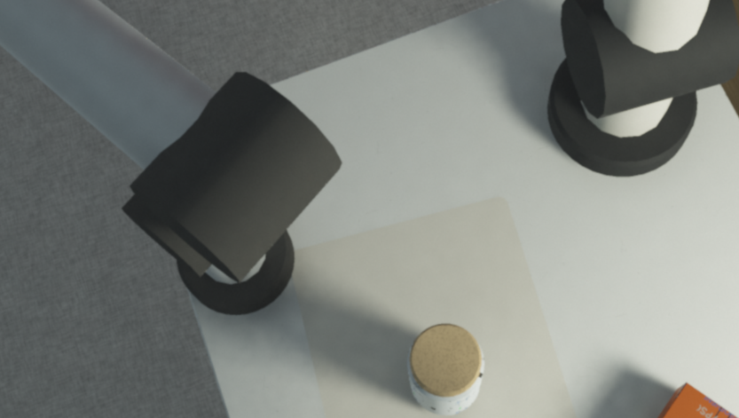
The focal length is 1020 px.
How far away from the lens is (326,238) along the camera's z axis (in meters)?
1.004

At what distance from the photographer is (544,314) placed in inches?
37.98

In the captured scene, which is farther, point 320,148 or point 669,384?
point 669,384

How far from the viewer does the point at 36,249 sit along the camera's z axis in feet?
6.625

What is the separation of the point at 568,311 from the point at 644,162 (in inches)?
6.30

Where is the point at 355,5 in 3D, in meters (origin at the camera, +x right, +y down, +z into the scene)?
(-0.030, -0.429, 2.149)

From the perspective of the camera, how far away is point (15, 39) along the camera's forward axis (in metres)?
0.652

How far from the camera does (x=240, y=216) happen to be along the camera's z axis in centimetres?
55.7

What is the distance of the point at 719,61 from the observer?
84.4 cm

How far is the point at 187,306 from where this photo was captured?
1.961m

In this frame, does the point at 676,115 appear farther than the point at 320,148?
Yes

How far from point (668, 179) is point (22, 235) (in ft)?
4.689

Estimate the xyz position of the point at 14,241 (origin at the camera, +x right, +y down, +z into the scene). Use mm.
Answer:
(-707, 65, 2028)

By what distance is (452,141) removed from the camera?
3.372 ft

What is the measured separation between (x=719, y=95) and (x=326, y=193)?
1.340ft

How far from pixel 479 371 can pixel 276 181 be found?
342mm

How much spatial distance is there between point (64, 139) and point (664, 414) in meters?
1.529

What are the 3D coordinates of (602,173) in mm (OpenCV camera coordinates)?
(229, -35, 999)

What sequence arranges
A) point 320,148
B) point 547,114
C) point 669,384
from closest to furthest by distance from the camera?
point 320,148 → point 669,384 → point 547,114

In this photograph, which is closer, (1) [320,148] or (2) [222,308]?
(1) [320,148]

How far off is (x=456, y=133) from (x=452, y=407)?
0.944 feet

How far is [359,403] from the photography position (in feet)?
3.114

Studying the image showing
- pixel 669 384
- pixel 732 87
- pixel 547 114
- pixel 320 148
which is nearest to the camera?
pixel 320 148
